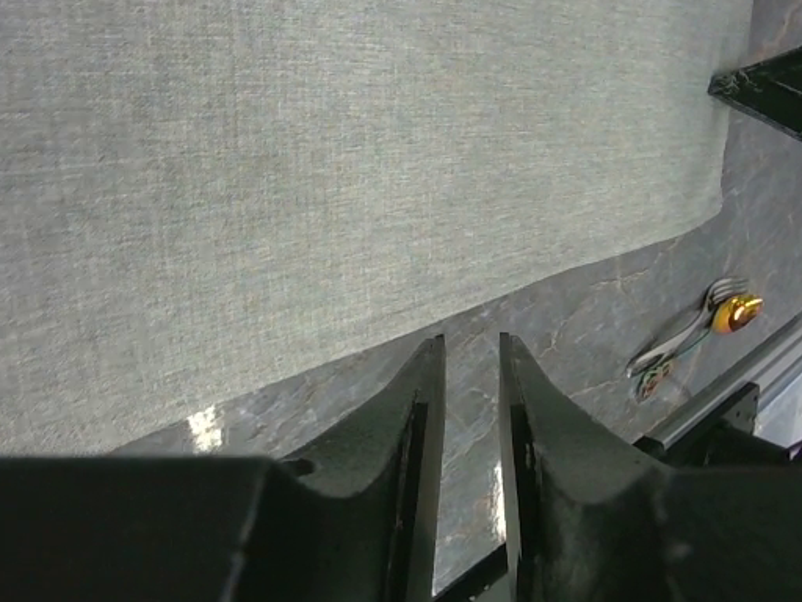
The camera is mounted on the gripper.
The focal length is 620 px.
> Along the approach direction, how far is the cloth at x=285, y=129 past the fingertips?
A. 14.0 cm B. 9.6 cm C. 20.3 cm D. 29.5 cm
B. 9.6 cm
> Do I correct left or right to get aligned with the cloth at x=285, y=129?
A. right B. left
B. left
